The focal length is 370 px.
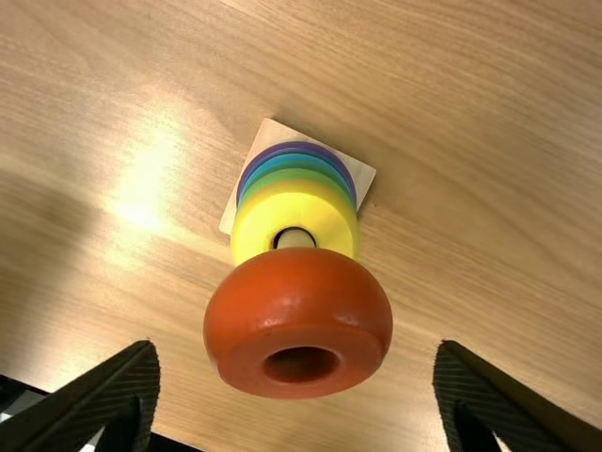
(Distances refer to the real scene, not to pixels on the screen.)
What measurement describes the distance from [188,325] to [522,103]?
300 mm

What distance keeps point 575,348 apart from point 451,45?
0.264 meters

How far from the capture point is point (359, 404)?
1.028ft

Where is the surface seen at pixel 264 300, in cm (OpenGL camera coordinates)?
(-0.6, -1.5, -7.3)

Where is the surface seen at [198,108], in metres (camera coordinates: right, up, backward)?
(-0.067, 0.083, -0.255)

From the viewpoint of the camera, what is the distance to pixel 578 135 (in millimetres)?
258

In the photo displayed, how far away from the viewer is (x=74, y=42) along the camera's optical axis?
244 millimetres

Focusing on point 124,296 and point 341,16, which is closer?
point 341,16

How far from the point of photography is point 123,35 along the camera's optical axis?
0.797 ft

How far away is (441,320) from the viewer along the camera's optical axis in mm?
294

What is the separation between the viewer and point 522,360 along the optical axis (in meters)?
0.303

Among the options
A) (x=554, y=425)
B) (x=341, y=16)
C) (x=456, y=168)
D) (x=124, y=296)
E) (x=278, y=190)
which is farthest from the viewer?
(x=124, y=296)

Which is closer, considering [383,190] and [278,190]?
[278,190]

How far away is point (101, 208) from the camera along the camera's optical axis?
27.2cm

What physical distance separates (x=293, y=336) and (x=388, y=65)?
0.749 ft

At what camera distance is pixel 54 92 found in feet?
0.826

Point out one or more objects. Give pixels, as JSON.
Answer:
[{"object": "tilted orange ring", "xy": [295, 296]}, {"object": "yellow ring", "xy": [329, 216]}]

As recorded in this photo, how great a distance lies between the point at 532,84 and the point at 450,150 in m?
0.070
